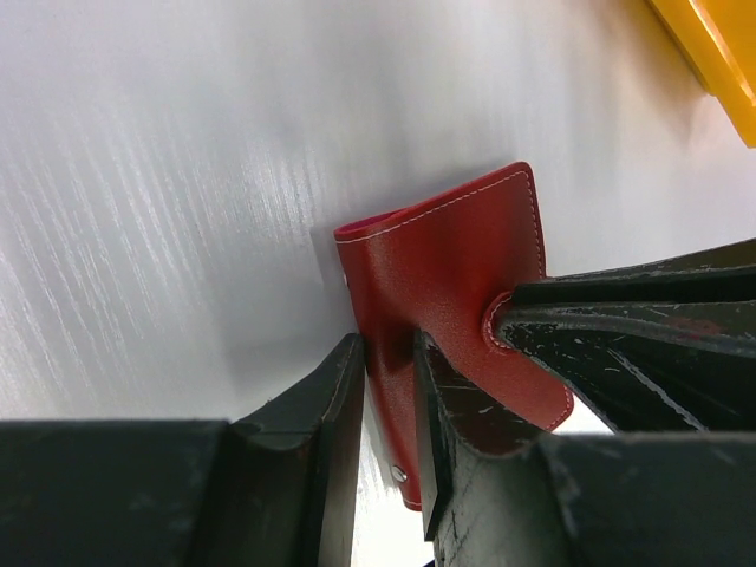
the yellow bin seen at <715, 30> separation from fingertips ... 169 mm
